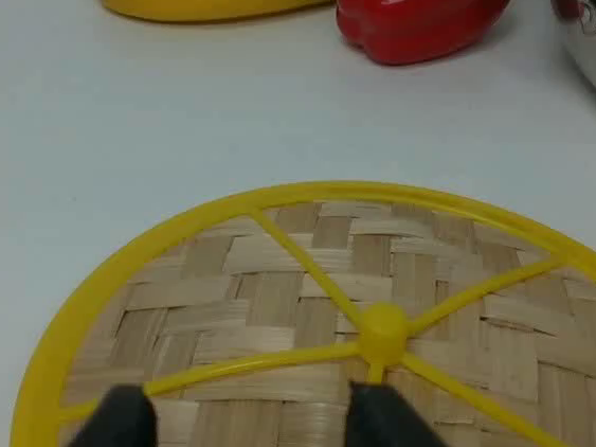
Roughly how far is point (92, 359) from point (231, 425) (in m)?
0.058

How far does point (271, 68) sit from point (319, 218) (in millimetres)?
136

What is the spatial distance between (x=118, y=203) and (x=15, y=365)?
0.092m

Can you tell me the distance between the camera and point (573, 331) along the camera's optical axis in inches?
12.44

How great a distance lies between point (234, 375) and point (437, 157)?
16.7 centimetres

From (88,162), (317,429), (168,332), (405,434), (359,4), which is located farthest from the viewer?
(359,4)

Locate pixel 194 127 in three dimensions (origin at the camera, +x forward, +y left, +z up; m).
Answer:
(0.429, 0.047, 0.043)

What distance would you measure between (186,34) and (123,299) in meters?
0.208

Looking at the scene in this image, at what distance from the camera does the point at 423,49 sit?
470 mm

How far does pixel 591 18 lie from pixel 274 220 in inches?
6.33

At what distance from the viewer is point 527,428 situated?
0.920 feet

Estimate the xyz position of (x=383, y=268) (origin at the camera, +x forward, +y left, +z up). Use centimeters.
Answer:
(33.0, -2.9, -1.5)

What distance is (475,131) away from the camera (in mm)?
435

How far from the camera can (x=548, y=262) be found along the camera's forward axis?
0.345 metres

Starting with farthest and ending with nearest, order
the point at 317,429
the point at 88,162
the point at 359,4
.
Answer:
the point at 359,4
the point at 88,162
the point at 317,429

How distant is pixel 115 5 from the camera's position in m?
0.506

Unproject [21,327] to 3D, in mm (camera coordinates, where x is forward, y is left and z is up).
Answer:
(326, 96, -36)

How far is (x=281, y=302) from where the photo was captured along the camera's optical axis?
0.316 meters

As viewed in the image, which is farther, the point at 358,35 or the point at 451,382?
the point at 358,35

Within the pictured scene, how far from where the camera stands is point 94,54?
0.477m

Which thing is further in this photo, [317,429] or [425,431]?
[317,429]

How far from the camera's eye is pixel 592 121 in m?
0.445

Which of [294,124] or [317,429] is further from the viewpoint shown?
[294,124]
